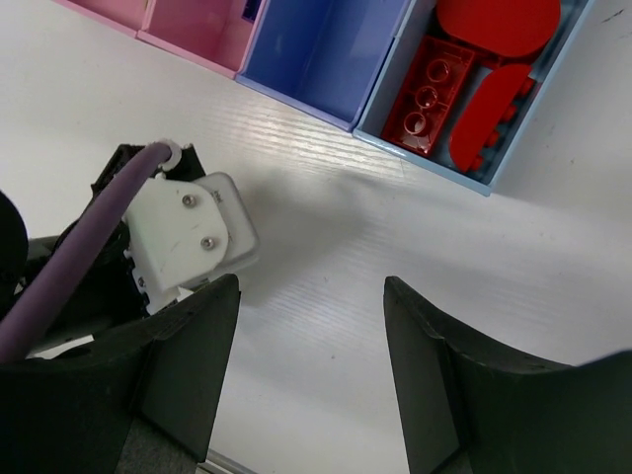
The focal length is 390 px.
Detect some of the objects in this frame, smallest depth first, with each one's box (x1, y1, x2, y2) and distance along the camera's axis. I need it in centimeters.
light blue plastic bin: [354, 0, 596, 196]; 19.7 cm
red rounded plastic piece: [436, 0, 561, 59]; 20.0 cm
red rounded plastic piece: [449, 64, 532, 173]; 21.5 cm
red toy brick: [381, 37, 475, 157]; 23.2 cm
blue plastic bin: [237, 0, 411, 130]; 26.8 cm
pink plastic bin: [55, 0, 260, 78]; 28.4 cm

